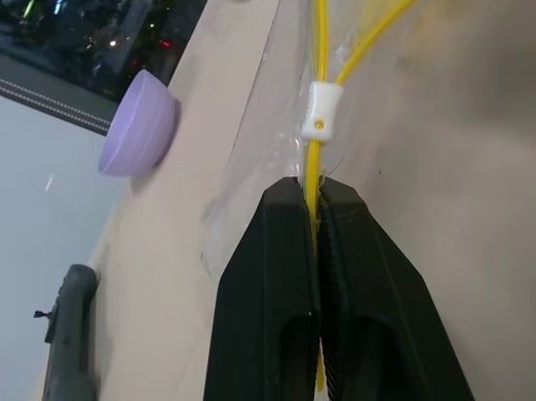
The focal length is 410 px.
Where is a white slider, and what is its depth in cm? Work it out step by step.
Location: (317, 109)
Endpoints: (314, 139), (327, 82)
Span in the image = √((327 − 314)² + (139 − 82)²) = 58 px
Actual span ≈ 1.2 cm
Distance from the camera = focal length × actual span / span in the image = 410 × 1.2 / 58 = 8.5 cm
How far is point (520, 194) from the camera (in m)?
0.12
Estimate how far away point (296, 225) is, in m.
0.07
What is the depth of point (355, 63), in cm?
9.8
